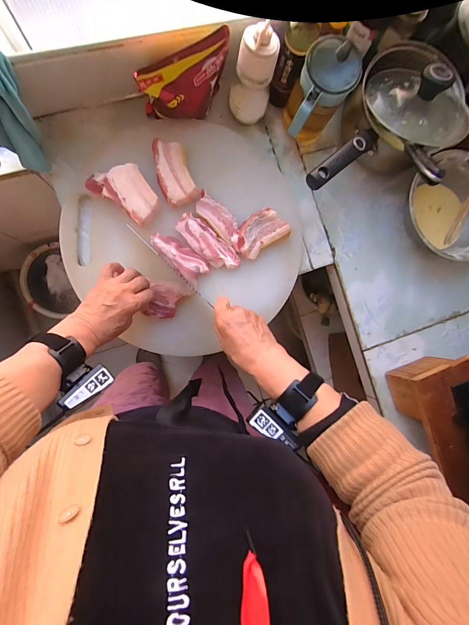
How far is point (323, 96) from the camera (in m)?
0.489
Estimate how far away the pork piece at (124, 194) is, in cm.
50.6
